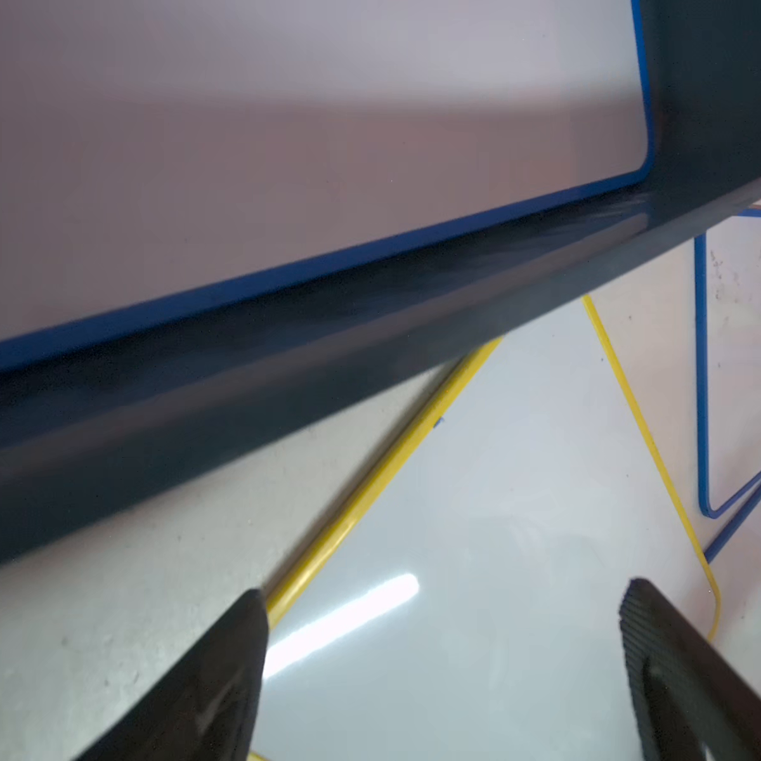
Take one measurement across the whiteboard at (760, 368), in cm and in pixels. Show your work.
True size ≈ 21.0 cm
Endpoints: (760, 210), (760, 478)
Size in pixels = 478 − 210 = 268 px
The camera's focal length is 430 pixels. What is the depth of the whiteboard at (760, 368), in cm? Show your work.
Depth = focal length × true size ÷ size in pixels = 430 × 21.0 ÷ 268 = 33.7 cm
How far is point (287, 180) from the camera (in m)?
0.120
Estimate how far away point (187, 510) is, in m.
0.116
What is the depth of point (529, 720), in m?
0.208
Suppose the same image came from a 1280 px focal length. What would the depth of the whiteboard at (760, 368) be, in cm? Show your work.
Depth = focal length × true size ÷ size in pixels = 1280 × 21.0 ÷ 268 = 100.3 cm
